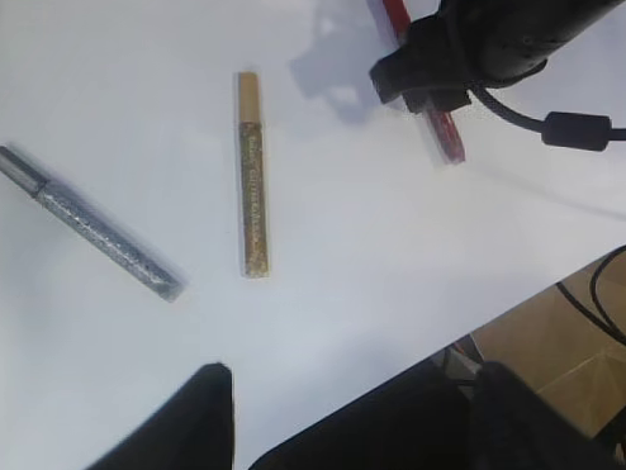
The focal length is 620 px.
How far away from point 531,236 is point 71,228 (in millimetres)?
309

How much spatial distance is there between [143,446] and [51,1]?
0.36 metres

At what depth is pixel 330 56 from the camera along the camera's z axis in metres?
0.42

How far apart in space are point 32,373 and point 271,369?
139 mm

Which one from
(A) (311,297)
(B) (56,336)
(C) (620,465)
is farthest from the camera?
(A) (311,297)

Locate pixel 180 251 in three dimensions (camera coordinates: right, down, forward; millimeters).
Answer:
(-82, 10, 391)

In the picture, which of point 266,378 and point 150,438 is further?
point 266,378

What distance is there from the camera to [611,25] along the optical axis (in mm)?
470

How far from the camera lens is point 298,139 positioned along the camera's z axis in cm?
41.2

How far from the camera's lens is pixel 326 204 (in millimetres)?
414

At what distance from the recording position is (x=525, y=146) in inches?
17.67

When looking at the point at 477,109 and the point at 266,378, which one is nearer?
the point at 266,378

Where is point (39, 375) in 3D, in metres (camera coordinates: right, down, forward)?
(-0.157, 0.081, 0.370)

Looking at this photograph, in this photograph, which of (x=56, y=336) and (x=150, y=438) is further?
(x=56, y=336)

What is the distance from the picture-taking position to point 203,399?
10.1 centimetres

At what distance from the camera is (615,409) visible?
130.9 cm

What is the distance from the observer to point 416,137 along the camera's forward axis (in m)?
0.43

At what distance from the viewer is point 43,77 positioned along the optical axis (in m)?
0.38

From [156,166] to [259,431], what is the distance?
178 mm

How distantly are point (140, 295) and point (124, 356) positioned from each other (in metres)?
0.04

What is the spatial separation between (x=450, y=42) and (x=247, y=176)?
0.512 ft

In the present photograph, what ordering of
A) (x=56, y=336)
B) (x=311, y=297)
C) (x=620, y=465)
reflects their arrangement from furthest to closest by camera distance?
(x=311, y=297), (x=56, y=336), (x=620, y=465)

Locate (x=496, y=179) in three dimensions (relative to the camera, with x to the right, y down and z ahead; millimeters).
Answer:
(131, -40, 442)
